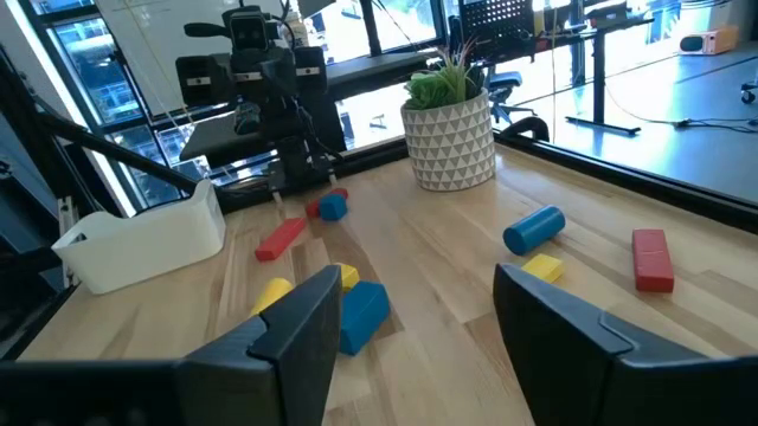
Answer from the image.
The yellow block at (543, 266) or the blue block at (367, 301): which is closer to the fingertips of the gripper? blue block
Relative position in the image: is the red block at (654, 270) right or left of the blue block at (367, 301)? right
